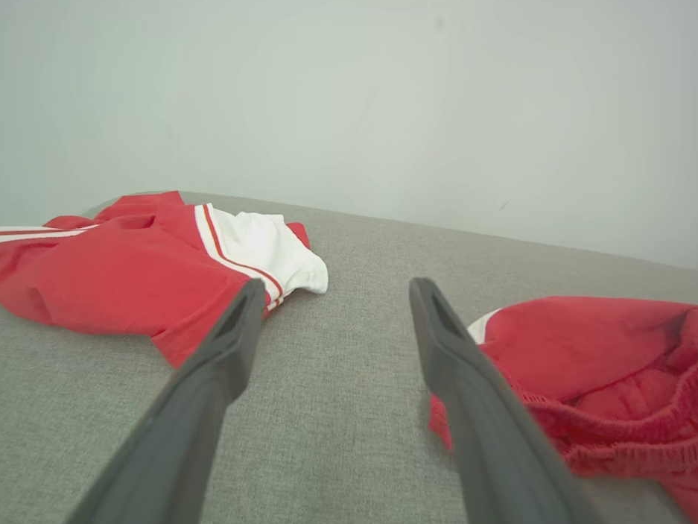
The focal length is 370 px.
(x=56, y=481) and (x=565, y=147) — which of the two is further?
(x=565, y=147)

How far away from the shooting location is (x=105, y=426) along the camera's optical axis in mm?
179

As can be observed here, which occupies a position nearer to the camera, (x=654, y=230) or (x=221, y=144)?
(x=221, y=144)

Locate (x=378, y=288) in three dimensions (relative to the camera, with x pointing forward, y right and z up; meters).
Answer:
(0.310, 0.025, -0.023)

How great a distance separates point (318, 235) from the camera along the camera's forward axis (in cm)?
38.8

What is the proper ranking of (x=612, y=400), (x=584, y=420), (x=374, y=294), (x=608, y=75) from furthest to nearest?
(x=608, y=75)
(x=374, y=294)
(x=612, y=400)
(x=584, y=420)

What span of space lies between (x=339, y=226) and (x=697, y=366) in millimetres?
321

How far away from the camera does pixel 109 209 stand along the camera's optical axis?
0.331m

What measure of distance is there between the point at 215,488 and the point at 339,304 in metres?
0.154

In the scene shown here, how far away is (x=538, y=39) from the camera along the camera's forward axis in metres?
0.524

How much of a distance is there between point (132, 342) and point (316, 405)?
5.07 inches

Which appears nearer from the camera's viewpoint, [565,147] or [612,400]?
[612,400]

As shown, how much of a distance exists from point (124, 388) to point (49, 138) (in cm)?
60.7

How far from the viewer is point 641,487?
0.196 metres

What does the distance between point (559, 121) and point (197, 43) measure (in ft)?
1.843

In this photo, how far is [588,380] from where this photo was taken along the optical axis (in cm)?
21.2

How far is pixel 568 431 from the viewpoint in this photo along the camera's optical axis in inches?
7.32

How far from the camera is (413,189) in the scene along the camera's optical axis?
2.036ft

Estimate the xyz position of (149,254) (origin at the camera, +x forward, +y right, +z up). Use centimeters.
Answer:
(22.8, -13.0, 0.5)

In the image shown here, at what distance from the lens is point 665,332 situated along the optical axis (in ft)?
0.750

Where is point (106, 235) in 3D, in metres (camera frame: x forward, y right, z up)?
(0.240, -0.169, 0.018)

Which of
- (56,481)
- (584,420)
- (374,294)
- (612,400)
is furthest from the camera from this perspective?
(374,294)

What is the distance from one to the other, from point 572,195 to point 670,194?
168 mm
